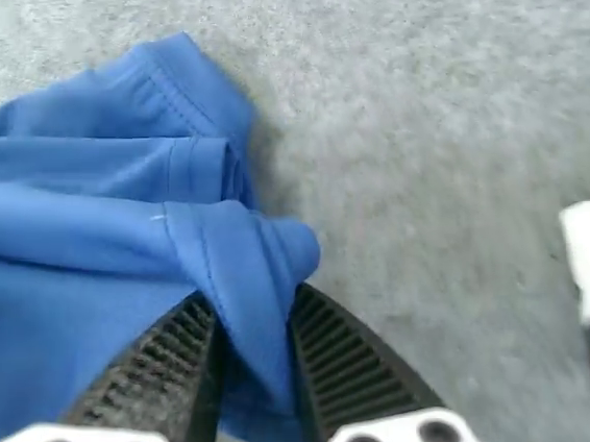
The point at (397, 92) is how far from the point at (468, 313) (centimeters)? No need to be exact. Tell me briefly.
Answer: 9 centimetres or so.
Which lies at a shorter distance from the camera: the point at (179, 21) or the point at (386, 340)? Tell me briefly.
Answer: Going with the point at (386, 340).
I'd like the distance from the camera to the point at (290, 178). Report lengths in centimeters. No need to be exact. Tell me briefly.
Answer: 19 centimetres.
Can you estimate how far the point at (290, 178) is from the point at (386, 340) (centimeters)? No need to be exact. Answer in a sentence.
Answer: It comes to 7 centimetres.
